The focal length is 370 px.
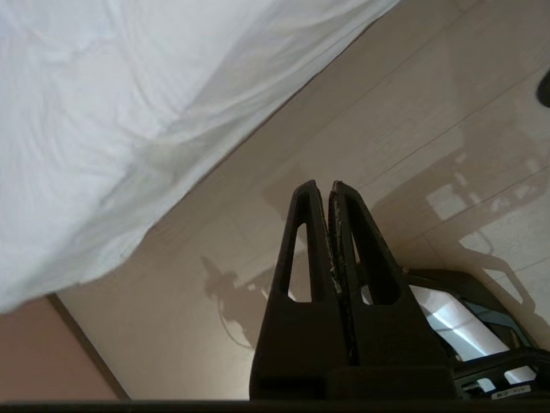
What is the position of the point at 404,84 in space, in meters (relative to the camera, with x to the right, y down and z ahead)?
(0.322, -0.306, 0.905)

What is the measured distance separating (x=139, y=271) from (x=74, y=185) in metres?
0.953

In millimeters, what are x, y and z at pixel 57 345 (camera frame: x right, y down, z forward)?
(-1062, 676, 1863)

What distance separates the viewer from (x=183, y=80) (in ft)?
1.756

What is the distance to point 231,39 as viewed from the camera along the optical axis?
485 mm

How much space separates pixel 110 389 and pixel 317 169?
165.3cm

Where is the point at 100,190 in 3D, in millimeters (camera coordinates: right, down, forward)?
(-319, -29, 698)

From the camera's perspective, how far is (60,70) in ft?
2.017

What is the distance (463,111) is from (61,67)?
0.843m

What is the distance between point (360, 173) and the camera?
3.410 feet

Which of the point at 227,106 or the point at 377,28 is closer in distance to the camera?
the point at 227,106

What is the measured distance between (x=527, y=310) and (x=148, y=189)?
3.372ft

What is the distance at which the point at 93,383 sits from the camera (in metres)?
1.895

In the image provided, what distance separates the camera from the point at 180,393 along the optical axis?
1764 millimetres

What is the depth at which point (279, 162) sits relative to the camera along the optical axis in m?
1.134

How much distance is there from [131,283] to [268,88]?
130.5 centimetres

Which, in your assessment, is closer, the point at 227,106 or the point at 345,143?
the point at 227,106

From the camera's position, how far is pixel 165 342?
1.689m

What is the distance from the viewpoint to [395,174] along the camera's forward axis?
1.000 metres

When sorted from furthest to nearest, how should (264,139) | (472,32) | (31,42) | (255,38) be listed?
(264,139)
(472,32)
(31,42)
(255,38)

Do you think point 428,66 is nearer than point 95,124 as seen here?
No

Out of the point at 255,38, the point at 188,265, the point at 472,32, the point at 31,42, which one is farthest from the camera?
the point at 188,265

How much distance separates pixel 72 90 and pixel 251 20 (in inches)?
13.15
